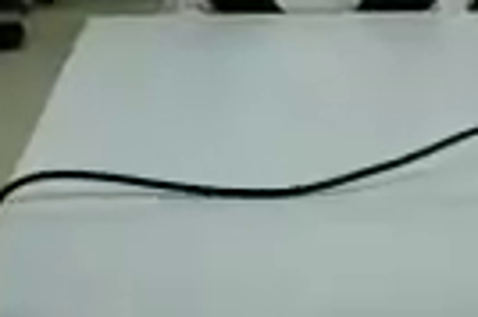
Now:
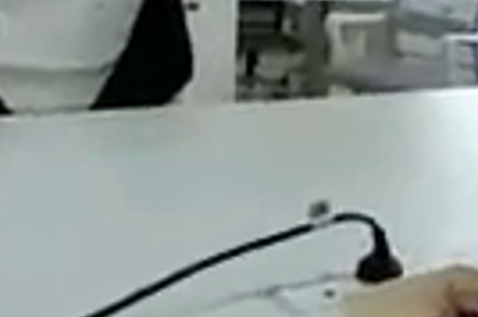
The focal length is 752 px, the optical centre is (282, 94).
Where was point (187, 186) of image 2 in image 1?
[459, 73]
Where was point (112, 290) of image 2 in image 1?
[416, 140]
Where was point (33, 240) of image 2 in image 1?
[331, 106]
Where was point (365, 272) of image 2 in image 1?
out of view
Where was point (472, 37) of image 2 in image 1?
out of view
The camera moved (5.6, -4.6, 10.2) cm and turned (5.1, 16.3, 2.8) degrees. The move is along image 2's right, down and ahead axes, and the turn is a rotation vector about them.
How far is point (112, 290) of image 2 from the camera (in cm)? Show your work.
In image 1: (416, 140)
Lens distortion: too large to triangulate
Depth by eye: about 54.2 cm
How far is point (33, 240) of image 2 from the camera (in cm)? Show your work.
In image 1: (331, 106)
Lens distortion: too large to triangulate
Depth by eye: about 61.3 cm
